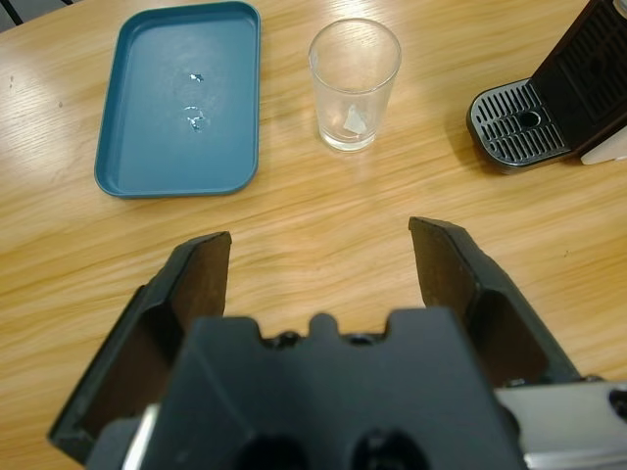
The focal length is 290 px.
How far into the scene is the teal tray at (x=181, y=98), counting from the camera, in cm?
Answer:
about 32 centimetres
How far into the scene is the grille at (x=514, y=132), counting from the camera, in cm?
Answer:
about 27 centimetres
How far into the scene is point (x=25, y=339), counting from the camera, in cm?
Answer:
about 28 centimetres
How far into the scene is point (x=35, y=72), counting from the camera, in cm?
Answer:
about 34 centimetres
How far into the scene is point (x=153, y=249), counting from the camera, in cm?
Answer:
about 29 centimetres
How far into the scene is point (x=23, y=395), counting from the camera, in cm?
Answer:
about 27 centimetres
